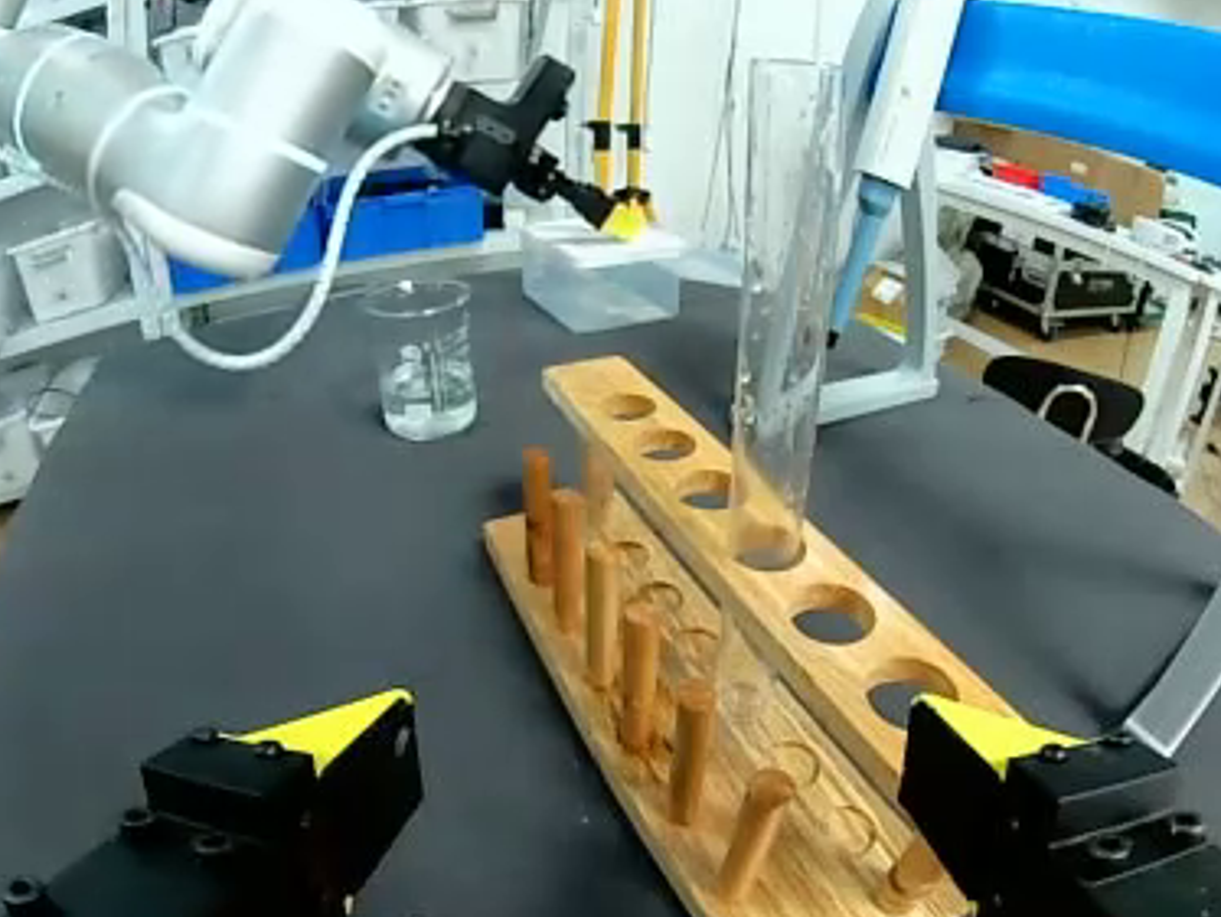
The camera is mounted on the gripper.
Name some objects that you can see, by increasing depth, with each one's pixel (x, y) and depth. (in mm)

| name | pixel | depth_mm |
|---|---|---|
| glass beaker | [426, 373] | 374 |
| white table | [1186, 292] | 1305 |

